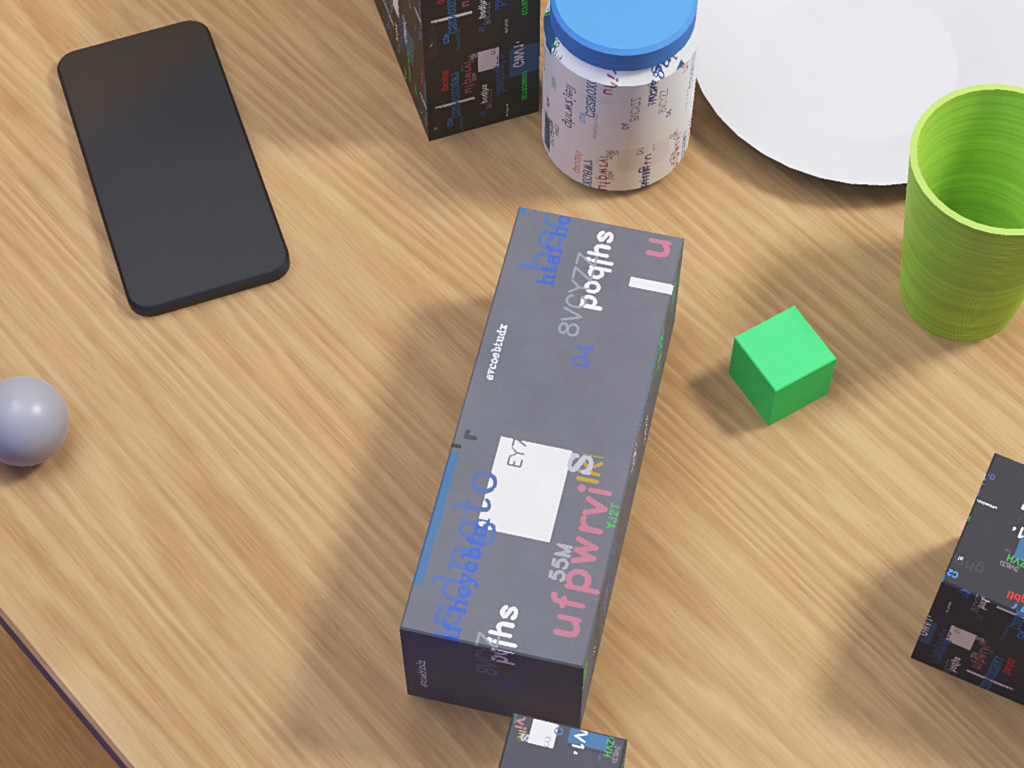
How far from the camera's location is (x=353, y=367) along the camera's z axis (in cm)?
96.5

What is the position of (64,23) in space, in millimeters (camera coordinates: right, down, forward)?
(-226, -182, 1067)

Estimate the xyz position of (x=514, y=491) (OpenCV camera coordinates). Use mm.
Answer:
(1, 43, 855)

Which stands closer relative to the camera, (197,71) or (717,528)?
(717,528)

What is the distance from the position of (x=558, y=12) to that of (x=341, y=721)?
32.2cm

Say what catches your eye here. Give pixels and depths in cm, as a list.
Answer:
- phone [172,169]: 101.1 cm
- cup [981,185]: 96.1 cm

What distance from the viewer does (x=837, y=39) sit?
1.055 metres

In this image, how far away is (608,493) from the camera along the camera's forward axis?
0.854m

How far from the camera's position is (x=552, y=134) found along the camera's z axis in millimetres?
998

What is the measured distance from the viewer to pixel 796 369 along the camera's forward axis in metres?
0.927

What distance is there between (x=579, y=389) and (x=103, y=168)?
28.1 centimetres

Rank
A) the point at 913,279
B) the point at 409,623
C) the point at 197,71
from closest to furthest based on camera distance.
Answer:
the point at 409,623 < the point at 913,279 < the point at 197,71

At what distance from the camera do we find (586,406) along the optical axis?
34.42 inches

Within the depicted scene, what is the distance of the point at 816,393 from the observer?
94.9 cm

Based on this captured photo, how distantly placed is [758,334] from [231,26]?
0.323 metres

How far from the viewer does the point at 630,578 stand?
2.992 ft

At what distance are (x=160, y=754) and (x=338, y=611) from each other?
0.095 m

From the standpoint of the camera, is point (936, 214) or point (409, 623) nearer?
point (409, 623)
